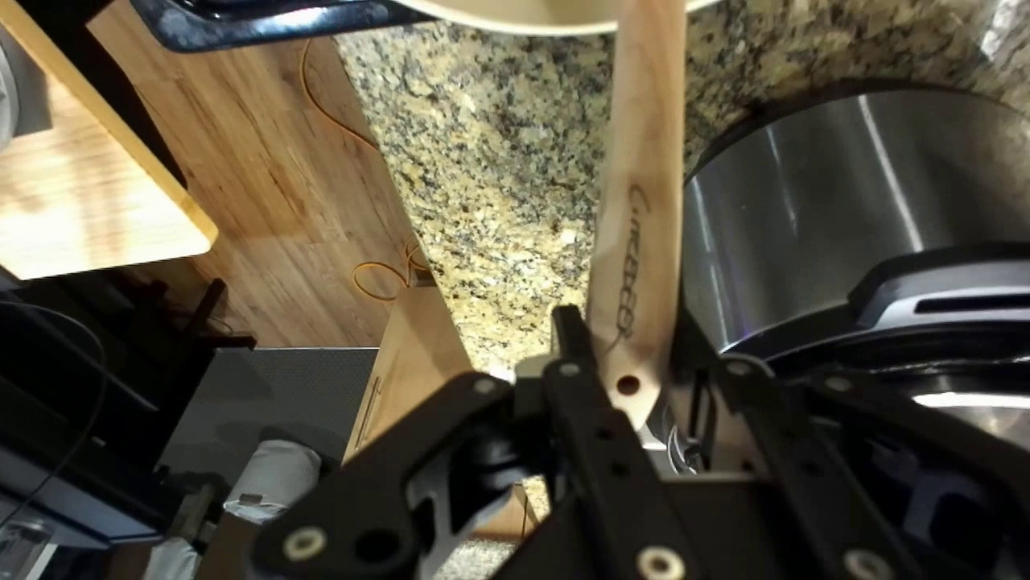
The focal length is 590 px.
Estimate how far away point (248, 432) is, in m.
3.125
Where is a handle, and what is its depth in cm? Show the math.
Location: (634, 263)
Edge pixels: (599, 209), (682, 216)
Size in pixels = sqrt((682 - 599)**2 + (216 - 209)**2) = 83 px
Physical size ~ 2.0 cm
Distance = focal length * physical size / size in pixels = 590 * 2.0 / 83 = 14.2 cm
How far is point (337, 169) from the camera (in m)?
1.636
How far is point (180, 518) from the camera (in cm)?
378.4
